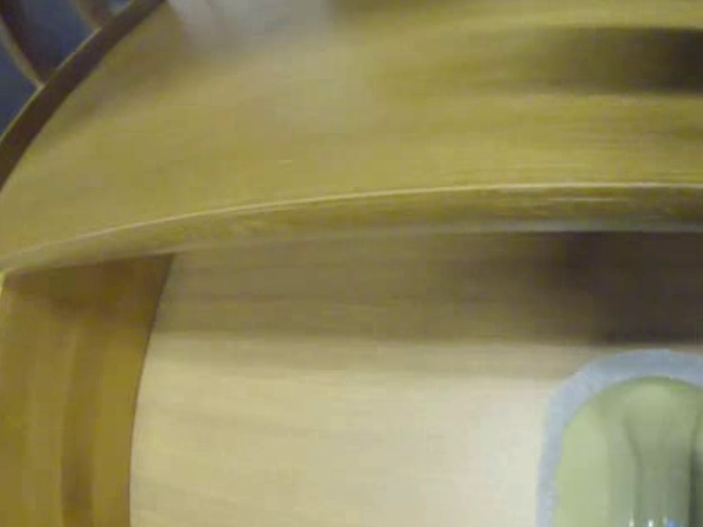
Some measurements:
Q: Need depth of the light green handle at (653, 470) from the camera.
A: about 11.6 cm
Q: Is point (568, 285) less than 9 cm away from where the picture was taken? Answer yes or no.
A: no
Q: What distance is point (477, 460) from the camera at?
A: about 17.1 cm
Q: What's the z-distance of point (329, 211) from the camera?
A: about 10.2 cm
